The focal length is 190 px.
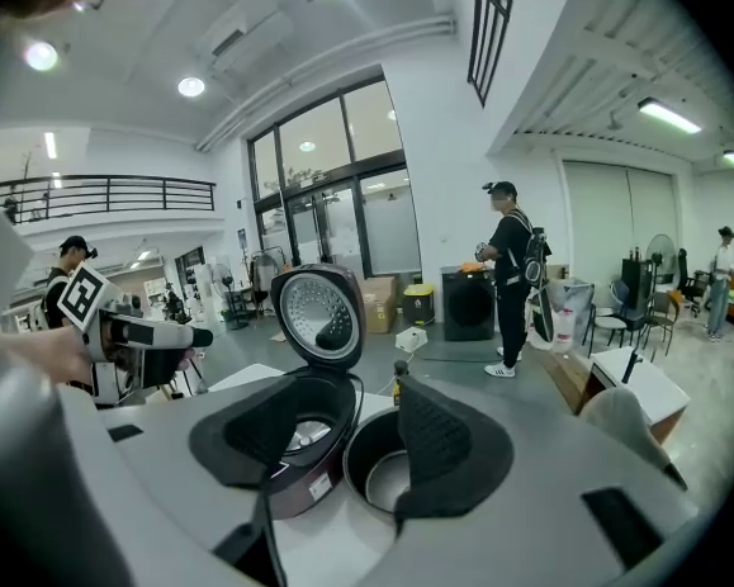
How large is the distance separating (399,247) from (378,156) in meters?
1.61

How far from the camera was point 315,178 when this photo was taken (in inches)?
126.30

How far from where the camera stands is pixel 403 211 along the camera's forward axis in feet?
9.74

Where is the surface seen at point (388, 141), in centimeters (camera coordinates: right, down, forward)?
(41.0, -254.2, 268.4)

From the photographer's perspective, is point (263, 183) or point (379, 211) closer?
point (379, 211)

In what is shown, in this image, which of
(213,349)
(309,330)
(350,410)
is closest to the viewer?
(350,410)

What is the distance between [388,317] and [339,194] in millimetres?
2354

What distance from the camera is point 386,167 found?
9.272ft

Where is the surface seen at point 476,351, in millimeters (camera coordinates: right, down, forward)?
(1196, 644, 1947)

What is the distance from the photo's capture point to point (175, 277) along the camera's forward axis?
4.61 metres

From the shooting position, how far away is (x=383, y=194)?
3013mm

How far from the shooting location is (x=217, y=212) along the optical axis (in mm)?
3666

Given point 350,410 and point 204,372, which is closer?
point 350,410

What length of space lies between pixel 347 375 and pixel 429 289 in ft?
7.95

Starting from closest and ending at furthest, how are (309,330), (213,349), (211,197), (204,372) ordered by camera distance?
(309,330) → (204,372) → (213,349) → (211,197)

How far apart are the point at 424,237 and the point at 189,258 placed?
6.79 meters

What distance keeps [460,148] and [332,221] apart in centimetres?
244.3

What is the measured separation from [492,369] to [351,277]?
1842mm

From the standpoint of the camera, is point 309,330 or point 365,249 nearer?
point 309,330

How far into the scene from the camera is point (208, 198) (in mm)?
3509

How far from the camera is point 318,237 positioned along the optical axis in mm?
3524

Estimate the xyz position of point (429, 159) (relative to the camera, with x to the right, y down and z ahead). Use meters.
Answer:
(0.956, -1.965, 2.418)

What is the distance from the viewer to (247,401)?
0.06m
